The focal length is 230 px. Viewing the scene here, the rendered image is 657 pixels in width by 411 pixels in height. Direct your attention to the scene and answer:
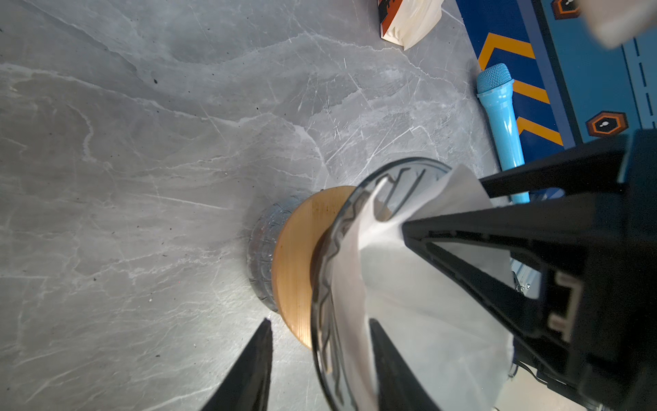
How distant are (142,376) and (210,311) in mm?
62

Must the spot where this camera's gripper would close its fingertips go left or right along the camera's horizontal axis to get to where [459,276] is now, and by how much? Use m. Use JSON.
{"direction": "right", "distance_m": 0.070}

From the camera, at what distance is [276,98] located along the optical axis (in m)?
0.24

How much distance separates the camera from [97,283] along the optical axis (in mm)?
174

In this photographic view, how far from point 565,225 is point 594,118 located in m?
0.53

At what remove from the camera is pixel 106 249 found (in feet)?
0.58

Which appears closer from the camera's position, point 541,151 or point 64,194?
point 64,194

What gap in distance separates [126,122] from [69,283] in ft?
0.39

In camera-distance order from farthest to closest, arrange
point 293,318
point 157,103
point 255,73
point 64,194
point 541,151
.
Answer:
point 541,151
point 255,73
point 157,103
point 64,194
point 293,318

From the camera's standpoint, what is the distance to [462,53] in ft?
1.29

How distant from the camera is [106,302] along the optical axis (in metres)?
0.18

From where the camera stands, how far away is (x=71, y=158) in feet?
0.56

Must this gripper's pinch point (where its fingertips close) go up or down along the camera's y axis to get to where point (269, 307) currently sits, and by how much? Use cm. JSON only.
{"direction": "down", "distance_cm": 4.9}

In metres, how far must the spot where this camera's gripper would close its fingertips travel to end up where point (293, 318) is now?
0.04

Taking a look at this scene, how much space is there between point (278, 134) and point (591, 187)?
223mm

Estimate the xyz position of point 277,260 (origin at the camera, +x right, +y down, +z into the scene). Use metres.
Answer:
(-0.024, 0.031, 0.127)

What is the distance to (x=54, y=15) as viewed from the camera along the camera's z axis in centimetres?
16.9

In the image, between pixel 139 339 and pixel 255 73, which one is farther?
pixel 255 73

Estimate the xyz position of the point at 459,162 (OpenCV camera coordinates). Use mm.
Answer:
(228, -58, 377)

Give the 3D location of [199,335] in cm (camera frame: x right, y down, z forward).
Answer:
(-10.6, 11.1, 20.3)

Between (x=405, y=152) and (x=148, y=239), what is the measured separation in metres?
0.31

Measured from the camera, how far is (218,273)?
21.2 cm

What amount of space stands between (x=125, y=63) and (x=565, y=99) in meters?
0.64

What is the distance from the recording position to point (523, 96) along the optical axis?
450 millimetres

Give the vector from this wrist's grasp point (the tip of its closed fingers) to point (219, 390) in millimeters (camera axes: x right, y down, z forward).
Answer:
(-26, -4, -33)

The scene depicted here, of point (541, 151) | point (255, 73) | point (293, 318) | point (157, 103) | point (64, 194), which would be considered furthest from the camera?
point (541, 151)

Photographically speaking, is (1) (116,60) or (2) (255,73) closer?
(1) (116,60)
